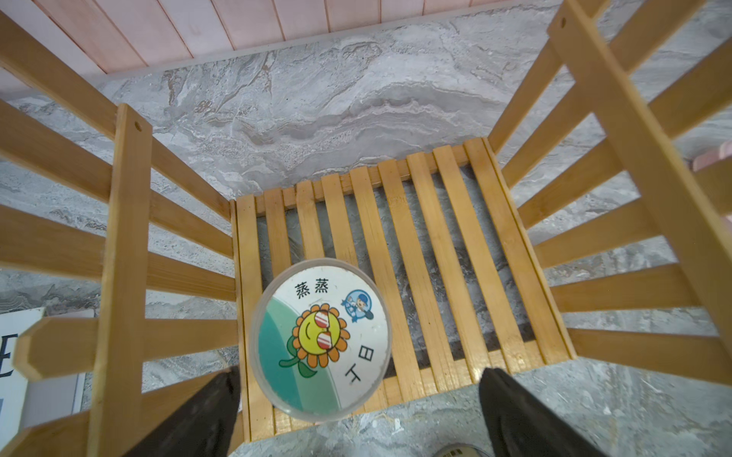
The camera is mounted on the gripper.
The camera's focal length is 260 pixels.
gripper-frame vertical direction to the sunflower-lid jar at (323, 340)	down
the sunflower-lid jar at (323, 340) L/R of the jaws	left
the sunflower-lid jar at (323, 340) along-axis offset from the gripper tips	0.04 m
